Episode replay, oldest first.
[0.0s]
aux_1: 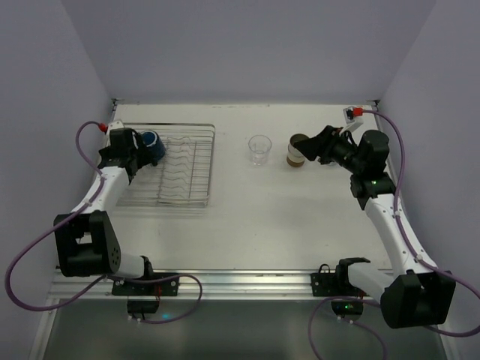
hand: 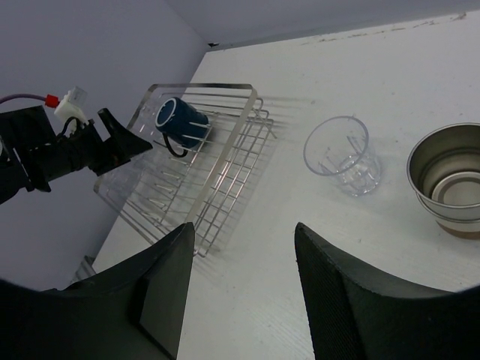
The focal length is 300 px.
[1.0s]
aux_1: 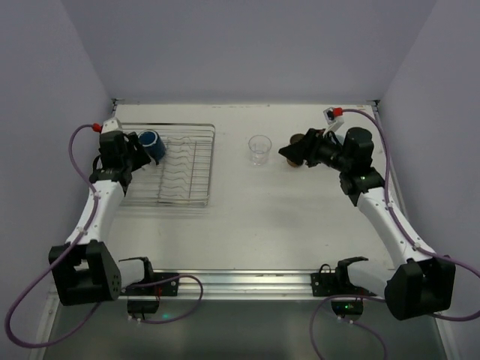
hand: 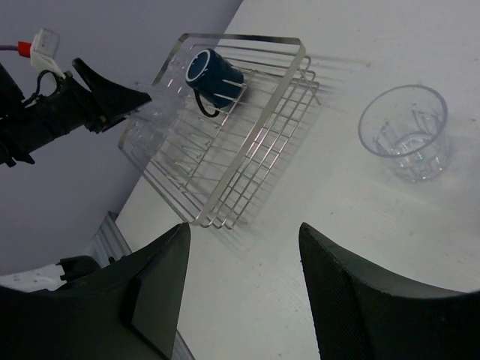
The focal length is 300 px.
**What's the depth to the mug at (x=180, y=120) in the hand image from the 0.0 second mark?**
61 centimetres

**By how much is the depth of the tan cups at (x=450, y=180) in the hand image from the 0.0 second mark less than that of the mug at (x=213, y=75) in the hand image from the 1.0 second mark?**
24 centimetres

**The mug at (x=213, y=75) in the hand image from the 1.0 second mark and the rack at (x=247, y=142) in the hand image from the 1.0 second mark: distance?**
21 centimetres

